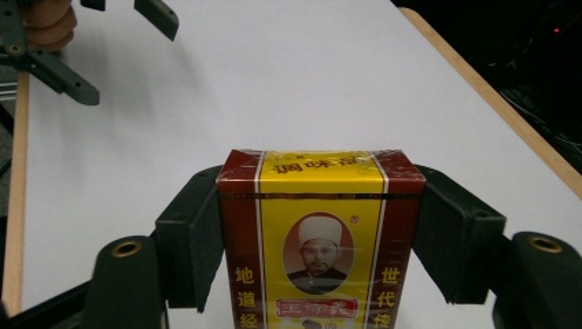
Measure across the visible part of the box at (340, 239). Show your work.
Physical size ≈ 5.6 cm
Edge pixels: (225, 239), (412, 239)
Size in pixels = 412 - 225 = 187 px
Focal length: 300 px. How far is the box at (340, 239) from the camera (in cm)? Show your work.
Distance = focal length × physical size / size in pixels = 300 × 5.6 / 187 = 9.0 cm
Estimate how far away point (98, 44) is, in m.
0.314
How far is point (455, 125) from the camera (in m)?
0.359
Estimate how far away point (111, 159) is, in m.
0.246
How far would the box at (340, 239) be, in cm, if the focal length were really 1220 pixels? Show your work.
Distance = focal length × physical size / size in pixels = 1220 × 5.6 / 187 = 36.5 cm
